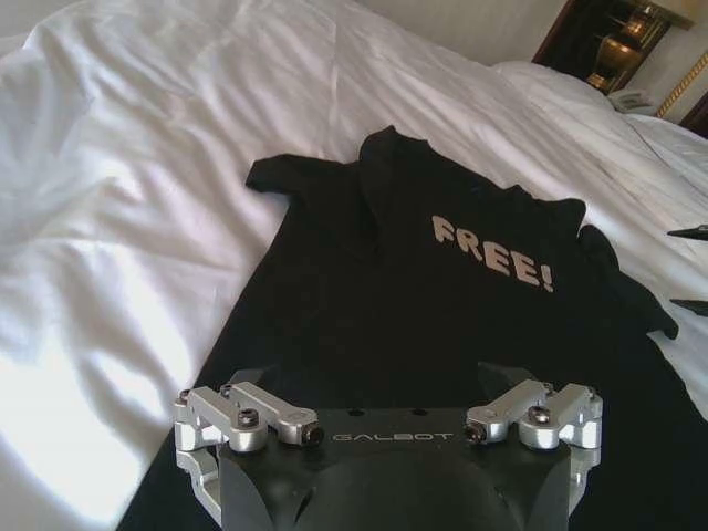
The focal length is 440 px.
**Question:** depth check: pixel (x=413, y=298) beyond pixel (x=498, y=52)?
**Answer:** nope

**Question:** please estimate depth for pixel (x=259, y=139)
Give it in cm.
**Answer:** 52.1 cm

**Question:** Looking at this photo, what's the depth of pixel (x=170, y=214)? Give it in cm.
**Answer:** 36.2 cm

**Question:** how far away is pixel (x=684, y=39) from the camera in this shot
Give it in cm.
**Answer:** 215.3 cm

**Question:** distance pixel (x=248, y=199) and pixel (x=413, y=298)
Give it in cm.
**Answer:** 18.1 cm

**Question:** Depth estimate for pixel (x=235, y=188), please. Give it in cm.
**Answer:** 41.8 cm

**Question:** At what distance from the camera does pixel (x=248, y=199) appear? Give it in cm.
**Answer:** 41.4 cm

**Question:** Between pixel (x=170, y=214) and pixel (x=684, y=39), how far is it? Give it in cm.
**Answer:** 275.5 cm

